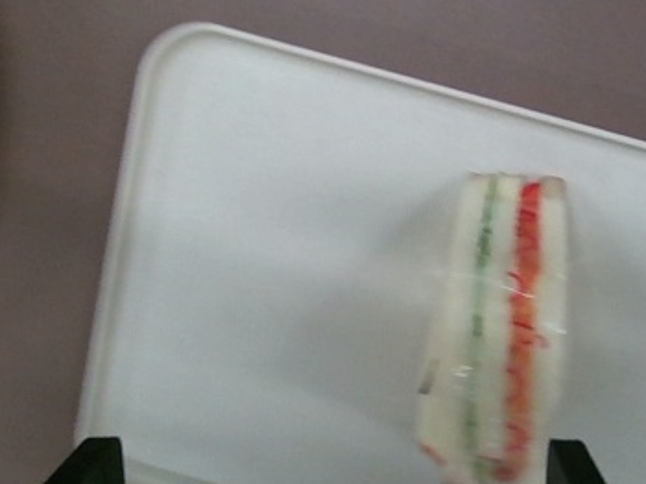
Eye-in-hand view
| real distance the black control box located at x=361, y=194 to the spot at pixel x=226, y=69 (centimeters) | no black control box in this image |
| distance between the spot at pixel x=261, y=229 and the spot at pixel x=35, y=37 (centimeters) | 14.8 |
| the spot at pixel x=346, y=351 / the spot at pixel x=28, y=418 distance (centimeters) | 19.0 |
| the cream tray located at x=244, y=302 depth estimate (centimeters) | 38.6 |
